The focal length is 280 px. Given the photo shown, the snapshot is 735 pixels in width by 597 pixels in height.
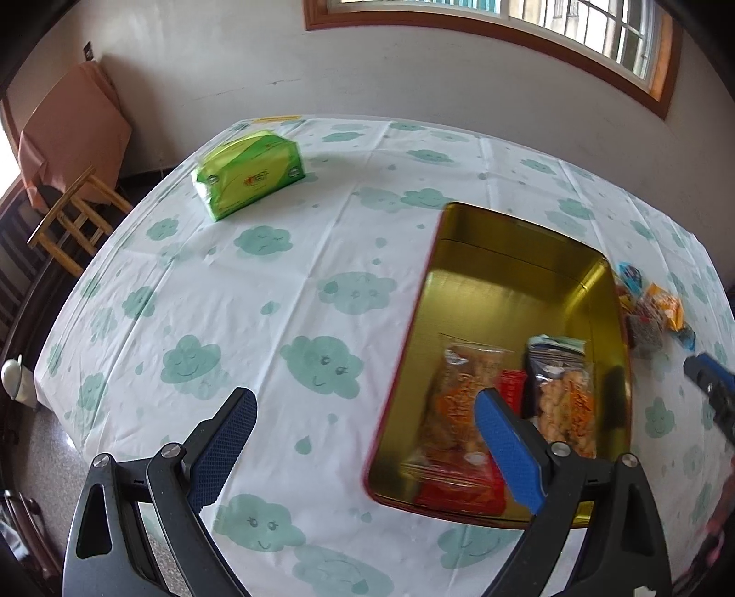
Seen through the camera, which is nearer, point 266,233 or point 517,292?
point 517,292

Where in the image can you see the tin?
(620, 331)

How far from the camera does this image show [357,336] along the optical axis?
21.8 cm

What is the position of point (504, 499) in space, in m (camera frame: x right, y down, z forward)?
(0.090, 0.121, 0.137)

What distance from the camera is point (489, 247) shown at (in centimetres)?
25.1

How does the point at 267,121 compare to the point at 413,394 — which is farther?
the point at 267,121

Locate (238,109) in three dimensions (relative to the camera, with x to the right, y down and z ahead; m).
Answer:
(-0.647, -1.029, 1.058)

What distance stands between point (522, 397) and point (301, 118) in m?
0.615

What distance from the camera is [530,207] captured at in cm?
30.5

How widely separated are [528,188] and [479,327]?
0.259 metres

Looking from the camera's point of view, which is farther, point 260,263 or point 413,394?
point 260,263

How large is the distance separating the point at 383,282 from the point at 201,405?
0.606ft

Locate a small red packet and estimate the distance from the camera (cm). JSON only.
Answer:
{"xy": [512, 388], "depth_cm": 17.3}

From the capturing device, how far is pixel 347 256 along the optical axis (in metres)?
0.262

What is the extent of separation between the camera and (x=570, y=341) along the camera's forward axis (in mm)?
190

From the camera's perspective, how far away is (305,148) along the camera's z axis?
1.291 ft

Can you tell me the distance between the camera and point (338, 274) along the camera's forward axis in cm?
25.1

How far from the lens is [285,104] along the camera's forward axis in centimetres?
101.4

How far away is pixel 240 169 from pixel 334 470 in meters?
0.325
